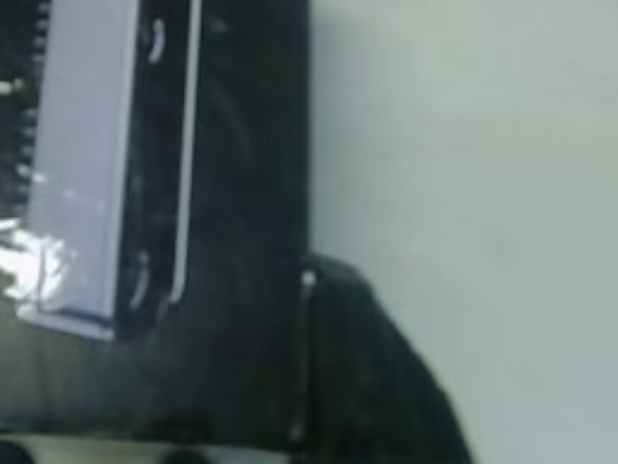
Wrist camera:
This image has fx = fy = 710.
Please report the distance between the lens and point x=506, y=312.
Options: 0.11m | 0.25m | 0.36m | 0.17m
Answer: 0.17m
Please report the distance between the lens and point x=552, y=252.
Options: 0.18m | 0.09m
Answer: 0.18m
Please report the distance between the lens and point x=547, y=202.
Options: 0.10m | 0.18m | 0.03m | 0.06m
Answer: 0.18m
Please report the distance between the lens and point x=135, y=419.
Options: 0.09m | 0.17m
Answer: 0.09m
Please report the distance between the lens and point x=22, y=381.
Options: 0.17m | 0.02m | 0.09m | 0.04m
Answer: 0.09m
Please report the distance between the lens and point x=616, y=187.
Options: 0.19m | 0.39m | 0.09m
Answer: 0.19m
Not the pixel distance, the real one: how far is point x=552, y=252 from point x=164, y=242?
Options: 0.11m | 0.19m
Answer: 0.11m
